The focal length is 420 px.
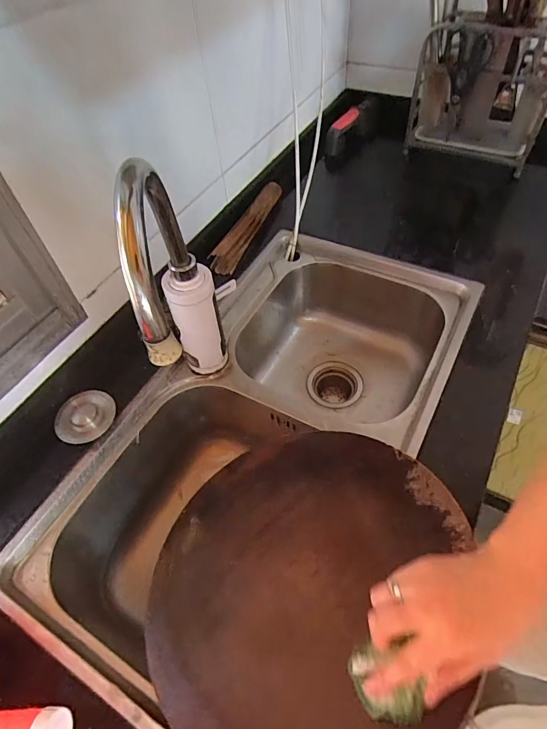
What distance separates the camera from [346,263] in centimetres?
79.9

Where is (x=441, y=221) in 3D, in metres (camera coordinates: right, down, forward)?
(0.440, -0.375, 1.099)

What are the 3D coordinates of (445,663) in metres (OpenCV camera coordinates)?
(0.132, 0.228, 0.321)

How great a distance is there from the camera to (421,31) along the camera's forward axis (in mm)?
848

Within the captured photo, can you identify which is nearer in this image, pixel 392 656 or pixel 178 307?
pixel 392 656

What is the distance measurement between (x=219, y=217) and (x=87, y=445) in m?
0.46

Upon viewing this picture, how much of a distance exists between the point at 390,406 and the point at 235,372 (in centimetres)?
31.8

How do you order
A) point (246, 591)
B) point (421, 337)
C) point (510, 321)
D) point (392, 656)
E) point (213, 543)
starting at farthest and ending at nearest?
point (510, 321), point (421, 337), point (213, 543), point (246, 591), point (392, 656)

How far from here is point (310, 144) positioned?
94.4cm

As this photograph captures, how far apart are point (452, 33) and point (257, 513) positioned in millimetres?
920

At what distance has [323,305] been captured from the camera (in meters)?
0.89

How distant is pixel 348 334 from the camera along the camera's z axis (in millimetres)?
879

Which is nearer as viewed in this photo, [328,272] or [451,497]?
[451,497]

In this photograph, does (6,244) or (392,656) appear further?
(6,244)

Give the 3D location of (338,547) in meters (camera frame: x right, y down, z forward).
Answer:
(0.070, 0.197, 0.453)

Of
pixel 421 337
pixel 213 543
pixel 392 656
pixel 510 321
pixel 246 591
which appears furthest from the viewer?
pixel 510 321

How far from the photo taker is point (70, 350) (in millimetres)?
614

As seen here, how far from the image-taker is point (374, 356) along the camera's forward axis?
860 millimetres

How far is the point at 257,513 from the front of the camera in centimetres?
51.4

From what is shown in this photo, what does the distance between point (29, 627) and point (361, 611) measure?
14.07 inches

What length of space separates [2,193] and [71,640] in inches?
19.33

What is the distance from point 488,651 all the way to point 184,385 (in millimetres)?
484

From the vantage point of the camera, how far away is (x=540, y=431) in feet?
2.93
